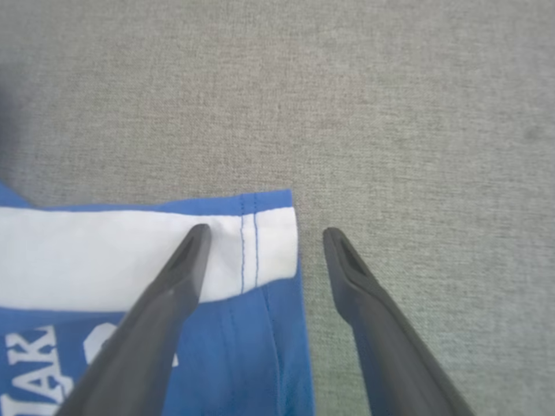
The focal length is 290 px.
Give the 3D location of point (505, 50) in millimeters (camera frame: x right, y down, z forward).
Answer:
(106, -73, 136)

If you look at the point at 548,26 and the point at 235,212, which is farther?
the point at 548,26

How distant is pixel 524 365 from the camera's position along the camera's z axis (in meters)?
0.106

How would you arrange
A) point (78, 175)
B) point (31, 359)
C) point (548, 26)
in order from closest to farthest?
point (31, 359) < point (78, 175) < point (548, 26)

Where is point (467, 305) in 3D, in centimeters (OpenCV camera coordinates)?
(7.0, 3.6, 11.0)

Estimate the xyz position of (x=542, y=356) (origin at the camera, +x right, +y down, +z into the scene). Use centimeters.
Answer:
(9.6, 5.4, 10.6)

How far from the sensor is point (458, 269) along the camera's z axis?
11.2cm

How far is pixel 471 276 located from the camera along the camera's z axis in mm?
112

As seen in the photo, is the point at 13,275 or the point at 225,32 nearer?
the point at 13,275

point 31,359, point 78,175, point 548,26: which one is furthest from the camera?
point 548,26

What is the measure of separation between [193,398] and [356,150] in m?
0.114

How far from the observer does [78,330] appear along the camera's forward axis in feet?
0.325

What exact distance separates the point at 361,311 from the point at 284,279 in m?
0.039

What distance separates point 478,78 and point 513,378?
0.122 meters

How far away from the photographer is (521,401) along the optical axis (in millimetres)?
103

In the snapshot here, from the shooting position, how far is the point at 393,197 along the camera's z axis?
117mm

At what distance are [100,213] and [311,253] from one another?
84mm

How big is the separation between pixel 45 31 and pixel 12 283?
5.27 inches

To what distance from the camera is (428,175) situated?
0.119 meters

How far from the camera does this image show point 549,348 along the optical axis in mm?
107

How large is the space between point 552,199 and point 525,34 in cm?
8.4

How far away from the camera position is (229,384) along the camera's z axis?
101mm

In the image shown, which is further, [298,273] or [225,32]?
[225,32]
